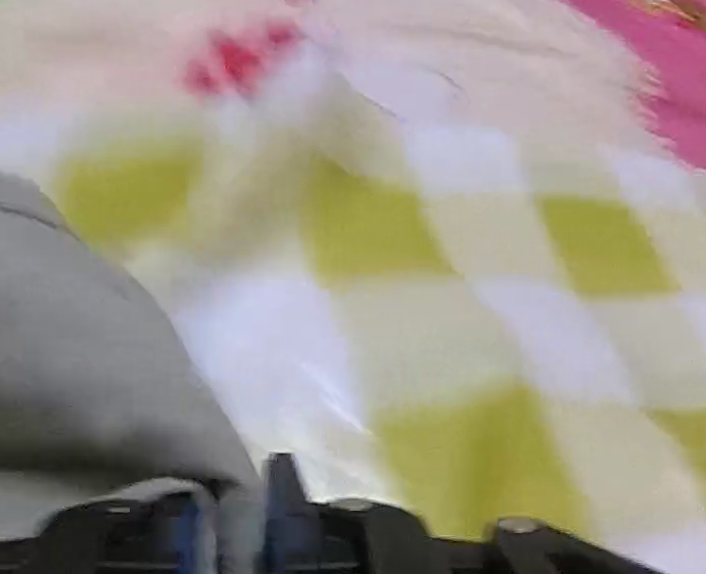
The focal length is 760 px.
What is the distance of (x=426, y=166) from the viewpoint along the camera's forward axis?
333mm

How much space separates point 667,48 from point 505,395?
1.392 feet

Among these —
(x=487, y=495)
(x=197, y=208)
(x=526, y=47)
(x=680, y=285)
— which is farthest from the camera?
(x=526, y=47)

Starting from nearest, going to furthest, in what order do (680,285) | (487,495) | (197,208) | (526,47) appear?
(487,495) → (197,208) → (680,285) → (526,47)

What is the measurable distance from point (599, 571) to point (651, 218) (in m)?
0.312

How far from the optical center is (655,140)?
42.6cm

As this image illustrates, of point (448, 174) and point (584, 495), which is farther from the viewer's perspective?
point (448, 174)

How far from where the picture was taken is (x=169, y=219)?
0.846ft

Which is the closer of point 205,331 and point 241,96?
point 205,331

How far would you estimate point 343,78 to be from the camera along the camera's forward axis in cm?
36.0

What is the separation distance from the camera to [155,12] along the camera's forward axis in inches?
14.93

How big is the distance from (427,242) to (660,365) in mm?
106

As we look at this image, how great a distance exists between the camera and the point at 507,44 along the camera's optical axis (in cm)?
43.7

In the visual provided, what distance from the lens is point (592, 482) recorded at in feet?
0.761

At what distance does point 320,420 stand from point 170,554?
0.136 m

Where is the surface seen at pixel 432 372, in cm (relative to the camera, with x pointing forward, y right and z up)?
(24.4, 2.6, -2.7)

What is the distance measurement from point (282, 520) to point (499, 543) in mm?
30

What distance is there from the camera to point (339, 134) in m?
0.331

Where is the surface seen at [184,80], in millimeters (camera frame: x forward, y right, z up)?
(329, -75, 94)

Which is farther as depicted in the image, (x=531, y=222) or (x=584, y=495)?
(x=531, y=222)

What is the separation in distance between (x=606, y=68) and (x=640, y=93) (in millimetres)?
28

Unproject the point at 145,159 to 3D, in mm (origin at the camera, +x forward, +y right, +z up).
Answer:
(270, -76, 47)

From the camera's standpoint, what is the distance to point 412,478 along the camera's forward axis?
0.691ft
